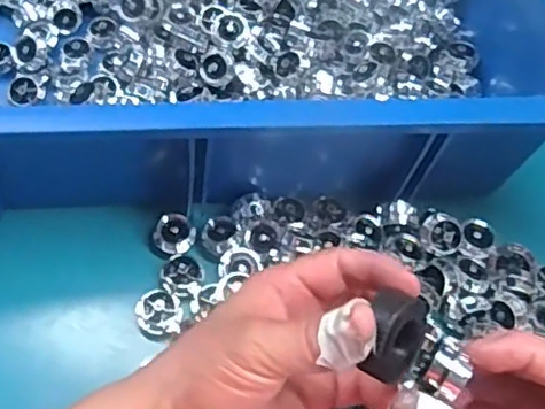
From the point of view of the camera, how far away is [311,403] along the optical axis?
34.5cm

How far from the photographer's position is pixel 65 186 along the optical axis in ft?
1.410

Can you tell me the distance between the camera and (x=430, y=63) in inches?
19.85

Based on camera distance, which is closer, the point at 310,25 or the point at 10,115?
the point at 10,115

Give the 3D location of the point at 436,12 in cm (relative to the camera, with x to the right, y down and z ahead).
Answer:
(11.7, -13.8, 50.0)

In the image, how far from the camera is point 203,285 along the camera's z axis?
40.8 cm

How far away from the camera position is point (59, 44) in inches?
18.40

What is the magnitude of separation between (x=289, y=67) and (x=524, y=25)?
166 millimetres

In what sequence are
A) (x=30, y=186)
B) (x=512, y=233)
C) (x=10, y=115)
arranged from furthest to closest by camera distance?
(x=512, y=233), (x=30, y=186), (x=10, y=115)

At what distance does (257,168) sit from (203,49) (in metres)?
0.092

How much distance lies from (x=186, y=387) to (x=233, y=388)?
2.1 cm

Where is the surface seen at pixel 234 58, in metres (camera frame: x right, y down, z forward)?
(-0.026, -0.099, 0.463)

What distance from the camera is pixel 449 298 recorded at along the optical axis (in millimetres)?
417

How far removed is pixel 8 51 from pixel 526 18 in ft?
1.176

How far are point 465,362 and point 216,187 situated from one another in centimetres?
19.3

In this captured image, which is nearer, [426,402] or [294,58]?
[426,402]

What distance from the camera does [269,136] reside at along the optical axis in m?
0.436

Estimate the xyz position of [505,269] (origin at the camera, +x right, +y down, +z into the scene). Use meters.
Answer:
(0.136, 0.037, 0.433)

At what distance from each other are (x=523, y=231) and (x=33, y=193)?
0.308 meters

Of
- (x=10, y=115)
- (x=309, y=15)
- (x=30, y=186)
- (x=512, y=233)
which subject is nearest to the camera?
(x=10, y=115)

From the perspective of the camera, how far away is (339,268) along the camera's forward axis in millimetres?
339

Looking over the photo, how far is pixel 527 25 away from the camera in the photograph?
48.7cm
